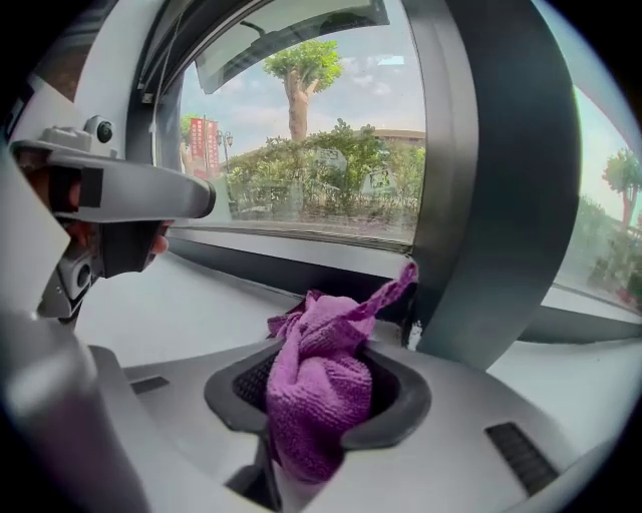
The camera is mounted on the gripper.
Comparing the spot at (226, 196) with the spot at (358, 205), the object at greater depth is the spot at (226, 196).
The depth of the spot at (348, 124) is 15cm.
Going straight from the spot at (348, 124) to the spot at (337, 334) covers 23cm.
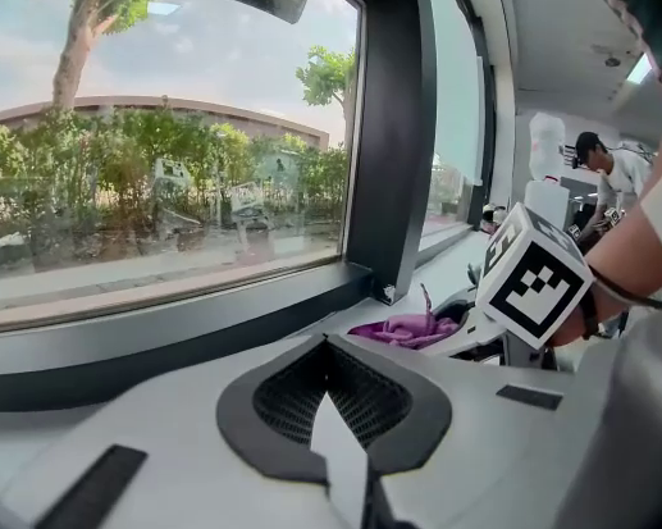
Comparing the spot at (348, 132) with the spot at (380, 405), the object at greater depth is the spot at (348, 132).
The depth of the spot at (452, 322) is 20cm.
Going straight from the spot at (309, 238) to the spot at (295, 415) covers 28cm.
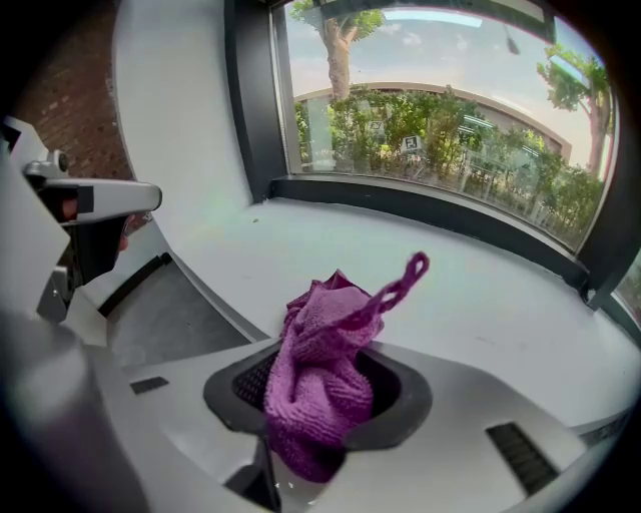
Comparing the spot at (405, 334) with the spot at (334, 224), the object at greater depth is the spot at (334, 224).
The depth of the spot at (346, 189) is 30cm.
Going straight from the spot at (334, 224) to the spot at (290, 358) covers 23cm.
